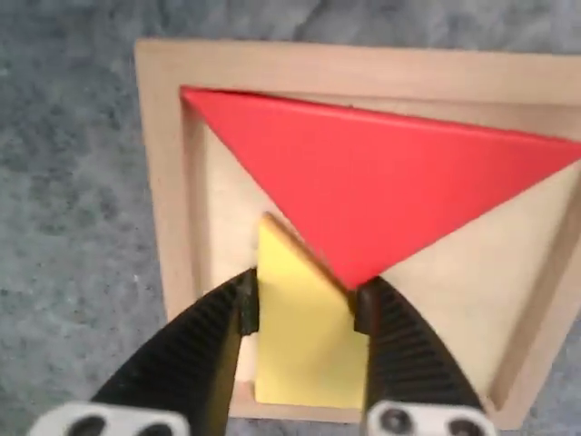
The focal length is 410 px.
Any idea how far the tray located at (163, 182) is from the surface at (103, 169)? 19 millimetres
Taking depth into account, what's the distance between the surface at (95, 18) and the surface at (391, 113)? 71 millimetres
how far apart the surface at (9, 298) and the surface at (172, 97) 89 millimetres
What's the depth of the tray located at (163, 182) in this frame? 103 millimetres
